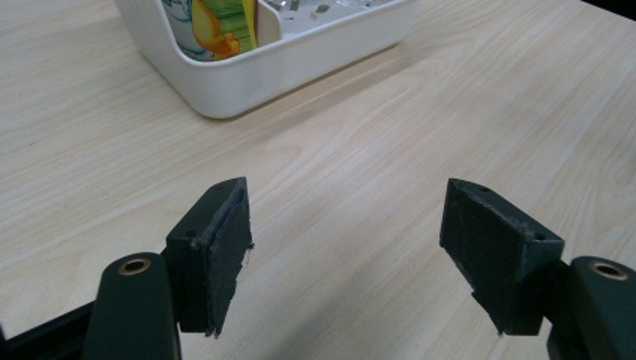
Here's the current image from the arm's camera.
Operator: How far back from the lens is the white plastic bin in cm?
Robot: 21.2 cm
